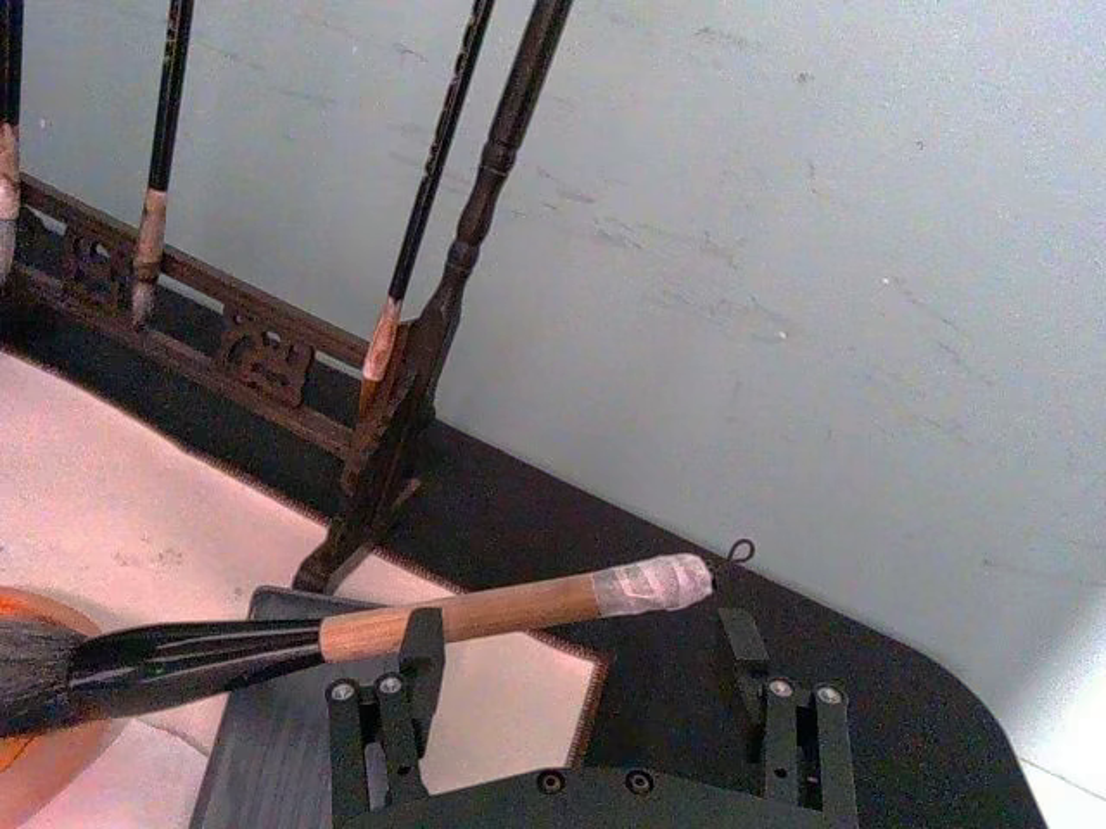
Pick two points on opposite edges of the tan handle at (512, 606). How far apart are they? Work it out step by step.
Physical size ≈ 11.3 cm
Opposite edges: (321, 637), (708, 576)
Apparent size = √((708 − 321)² + (637 − 576)²) = 392 px
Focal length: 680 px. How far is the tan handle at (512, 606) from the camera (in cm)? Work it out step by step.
Depth = focal length × physical size / apparent size = 680 × 11.3 / 392 = 19.6 cm
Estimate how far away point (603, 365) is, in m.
0.448
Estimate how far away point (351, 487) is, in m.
0.288
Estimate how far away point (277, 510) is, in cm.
34.4
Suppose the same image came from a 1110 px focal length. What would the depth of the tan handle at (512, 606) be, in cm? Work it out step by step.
Depth = focal length × physical size / apparent size = 1110 × 11.3 / 392 = 32.0 cm
